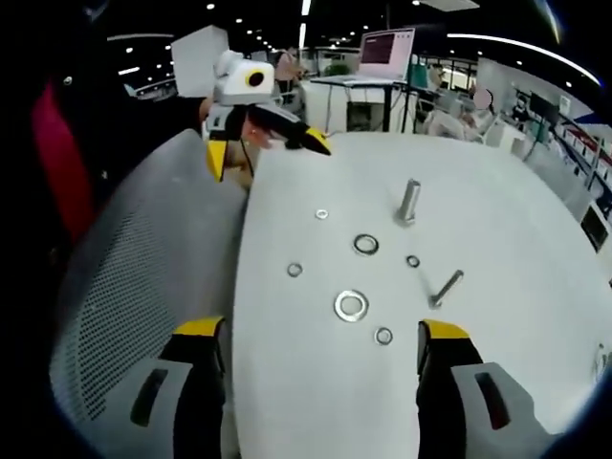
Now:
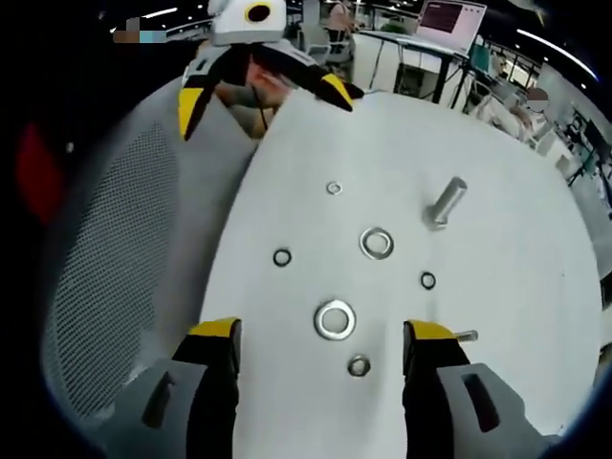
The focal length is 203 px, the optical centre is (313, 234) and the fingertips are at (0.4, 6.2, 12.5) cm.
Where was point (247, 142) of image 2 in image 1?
[240, 191]
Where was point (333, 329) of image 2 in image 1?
[351, 312]
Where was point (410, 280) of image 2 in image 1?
[399, 264]
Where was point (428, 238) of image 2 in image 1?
[404, 232]
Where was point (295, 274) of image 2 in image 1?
[307, 281]
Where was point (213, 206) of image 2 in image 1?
[224, 241]
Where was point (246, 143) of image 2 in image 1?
[240, 191]
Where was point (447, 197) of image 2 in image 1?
[408, 197]
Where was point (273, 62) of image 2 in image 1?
[264, 120]
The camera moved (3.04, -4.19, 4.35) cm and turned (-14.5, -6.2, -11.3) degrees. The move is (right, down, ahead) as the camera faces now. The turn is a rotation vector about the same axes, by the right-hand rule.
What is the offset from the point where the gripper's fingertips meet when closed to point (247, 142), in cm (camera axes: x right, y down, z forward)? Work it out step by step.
Match in image 1: (240, 191)
Lens distortion: too large to triangulate
Depth ≈ 26.3 cm
Right of the camera ≈ -9.6 cm
Down from the camera ≈ -13.3 cm
From the fingertips = (right, down, depth) − fingertips = (-9.6, -13.3, 26.3) − (0.4, 6.2, 12.5) = (-10.0, -19.5, 13.8) cm
Would the fingertips close on that exact spot? no
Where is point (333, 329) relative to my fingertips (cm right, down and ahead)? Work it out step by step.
Match in image 1: (351, 312)
Lens distortion: small
Corrected for the turn = (351, 312) rotated by (14.5, 6.2, 11.3) degrees = (360, 266)
Parallax in y = 266 − 329 = -63 px
Pixels from centre = 266 − 234 = 32 px
Depth = (focal length × move down − pixels from centre × move ahead) ÷ parallax = (203 × (-4.19) − 32 × 4.35) ÷ (-63) = (-850.57 − 139.2) ÷ (-63) = -989.77 ÷ (-63) = 15.7 cm
Right of the camera ≈ 1.7 cm
Down from the camera ≈ 8.0 cm
From the fingertips = (right, down, depth) − fingertips = (1.7, 8.0, 15.7) − (0.4, 6.2, 12.5) = (1.3, 1.8, 3.2) cm
Would the fingertips close on that exact spot? no
